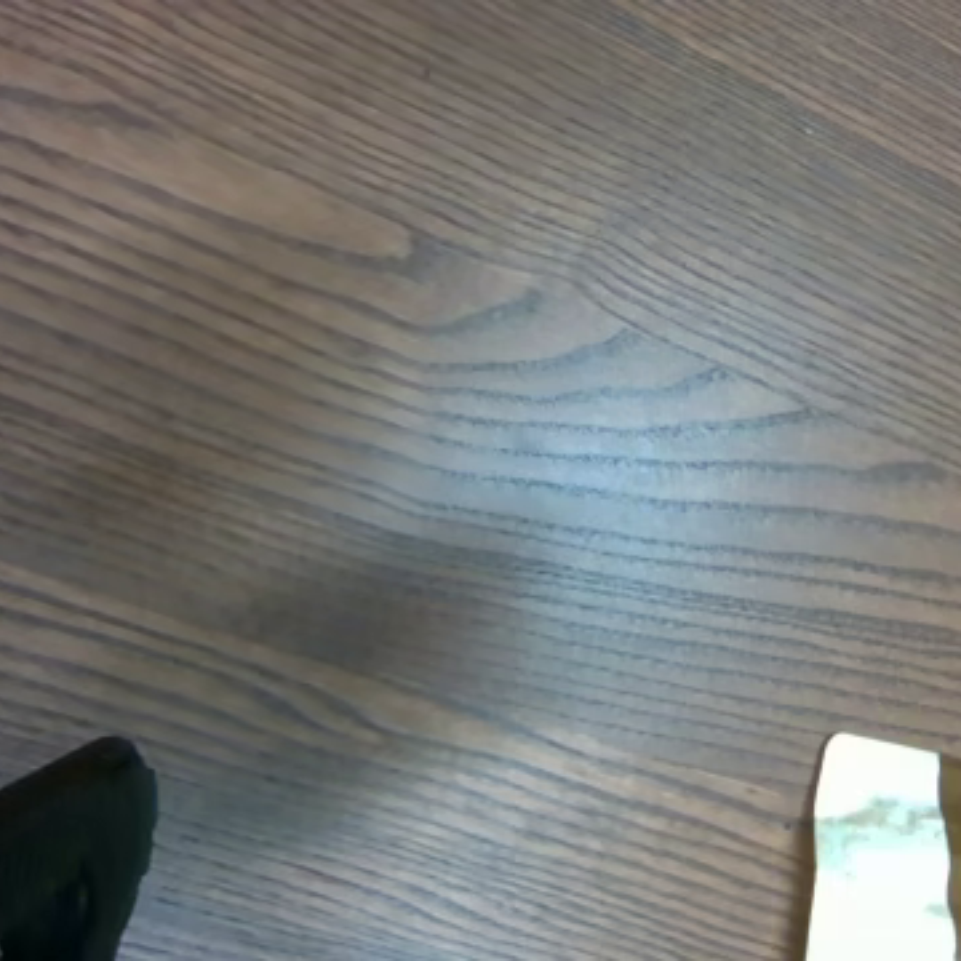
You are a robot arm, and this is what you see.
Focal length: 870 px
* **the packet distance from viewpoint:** 0.281 m
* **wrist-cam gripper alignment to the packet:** Right 0.110 m, then down 0.153 m
